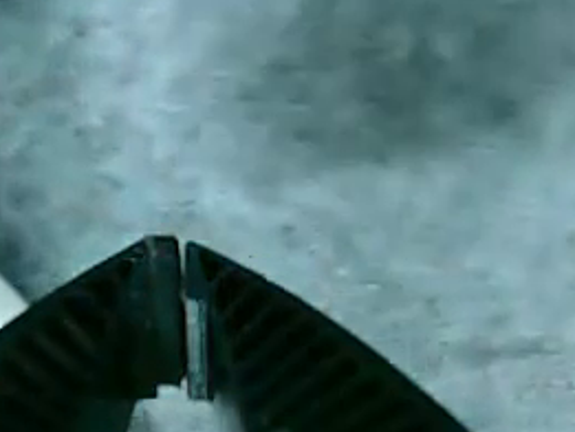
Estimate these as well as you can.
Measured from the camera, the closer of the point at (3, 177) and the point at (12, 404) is the point at (12, 404).
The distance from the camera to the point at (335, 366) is 0.104m.
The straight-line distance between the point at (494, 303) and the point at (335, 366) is 0.062m.
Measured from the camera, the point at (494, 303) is 0.160m away.
